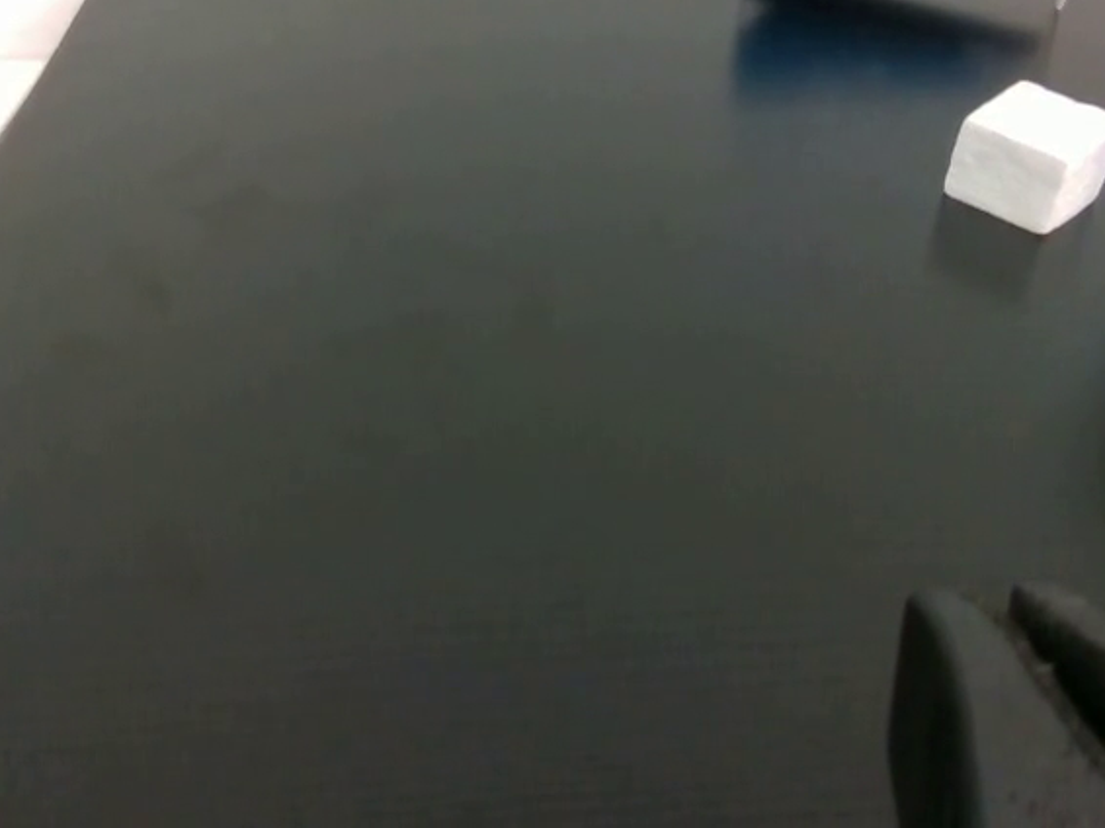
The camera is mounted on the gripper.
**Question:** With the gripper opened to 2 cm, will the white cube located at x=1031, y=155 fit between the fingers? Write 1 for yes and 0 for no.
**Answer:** 0

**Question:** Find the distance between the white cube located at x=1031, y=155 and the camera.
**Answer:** about 35.8 cm

